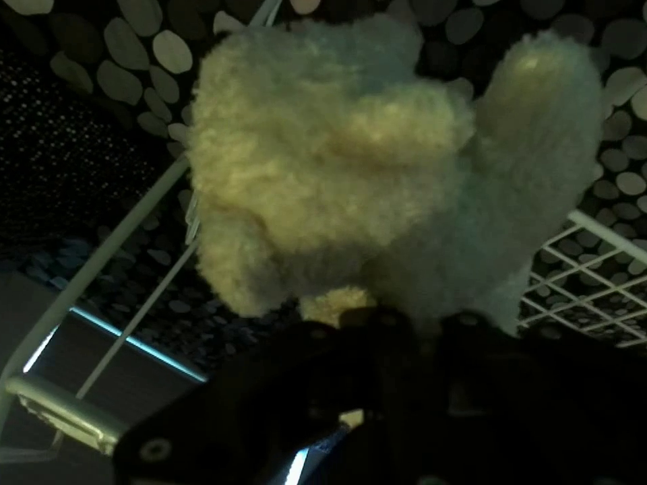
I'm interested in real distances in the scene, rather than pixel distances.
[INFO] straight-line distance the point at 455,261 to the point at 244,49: 3.0 inches
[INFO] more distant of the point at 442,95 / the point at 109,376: The point at 109,376
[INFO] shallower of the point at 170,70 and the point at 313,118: The point at 313,118
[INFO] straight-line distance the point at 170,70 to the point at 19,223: 12.3 inches
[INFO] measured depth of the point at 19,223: 25.0 inches
